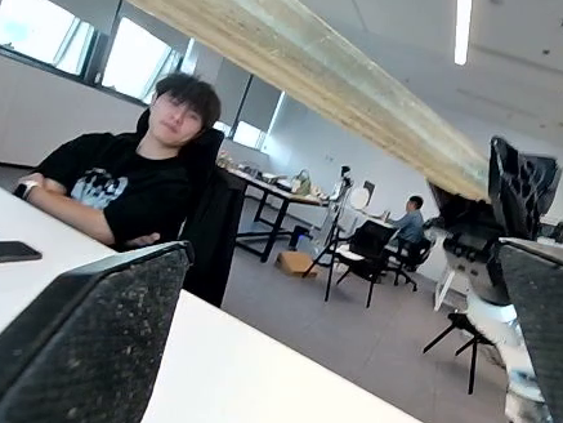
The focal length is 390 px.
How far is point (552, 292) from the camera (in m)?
0.074
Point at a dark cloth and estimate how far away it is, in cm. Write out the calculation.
Pixel: (142, 194)
Edge pixels: (80, 136), (177, 232)
Size in pixels = √((177 - 80)² + (232 - 136)²) = 136 px
Physical size ≈ 38.6 cm
Distance from the camera = focal length · physical size / size in pixels = 390 · 38.6 / 136 = 110.7 cm
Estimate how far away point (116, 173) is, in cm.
106.1
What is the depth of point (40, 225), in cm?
84.5
